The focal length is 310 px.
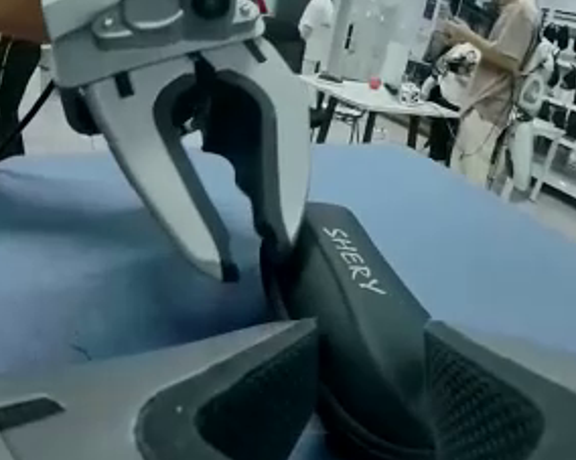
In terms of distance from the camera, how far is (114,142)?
0.399ft

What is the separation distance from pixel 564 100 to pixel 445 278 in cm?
351.8

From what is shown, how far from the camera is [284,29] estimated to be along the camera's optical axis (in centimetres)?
214.9

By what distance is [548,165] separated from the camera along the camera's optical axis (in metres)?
2.229

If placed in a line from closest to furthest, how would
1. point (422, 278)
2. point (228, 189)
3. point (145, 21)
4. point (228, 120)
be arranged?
1. point (145, 21)
2. point (228, 120)
3. point (422, 278)
4. point (228, 189)

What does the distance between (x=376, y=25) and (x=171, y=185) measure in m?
5.586

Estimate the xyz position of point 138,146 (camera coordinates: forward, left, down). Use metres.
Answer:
(0.124, 0.063, -0.032)

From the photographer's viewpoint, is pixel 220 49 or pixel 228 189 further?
pixel 228 189

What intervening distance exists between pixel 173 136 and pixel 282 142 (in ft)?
0.161

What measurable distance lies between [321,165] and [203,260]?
0.327 meters

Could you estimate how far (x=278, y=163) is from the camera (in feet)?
0.459

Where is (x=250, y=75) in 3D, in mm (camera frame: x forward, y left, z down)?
(145, 22, -76)

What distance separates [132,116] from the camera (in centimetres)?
12.4

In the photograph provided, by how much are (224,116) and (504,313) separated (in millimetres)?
256

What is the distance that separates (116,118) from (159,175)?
0.103 ft

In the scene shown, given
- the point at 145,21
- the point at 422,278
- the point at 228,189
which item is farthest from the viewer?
the point at 228,189

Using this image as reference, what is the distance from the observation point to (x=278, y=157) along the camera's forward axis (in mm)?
140

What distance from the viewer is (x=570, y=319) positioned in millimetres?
198

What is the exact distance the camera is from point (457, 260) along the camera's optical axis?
10.66 inches

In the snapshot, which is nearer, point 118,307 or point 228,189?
point 118,307

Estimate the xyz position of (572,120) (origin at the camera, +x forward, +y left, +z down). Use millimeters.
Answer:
(2089, -2849, -1033)

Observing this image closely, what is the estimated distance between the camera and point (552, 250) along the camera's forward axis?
283mm

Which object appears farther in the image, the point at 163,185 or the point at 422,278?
the point at 422,278
